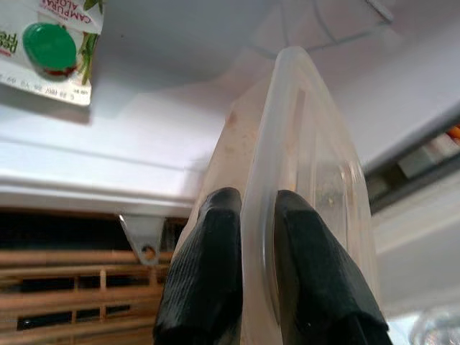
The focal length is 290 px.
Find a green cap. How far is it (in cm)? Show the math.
Location: (50, 47)
Edges: (49, 24), (49, 70)
Size in the image = 70 − 24 = 46 px
Real size ≈ 3.2 cm
Depth = focal length × real size / size in the image = 290 × 3.2 / 46 = 20.2 cm
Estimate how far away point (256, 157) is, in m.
0.095
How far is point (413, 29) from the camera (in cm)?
27.0
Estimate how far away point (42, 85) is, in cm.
21.5
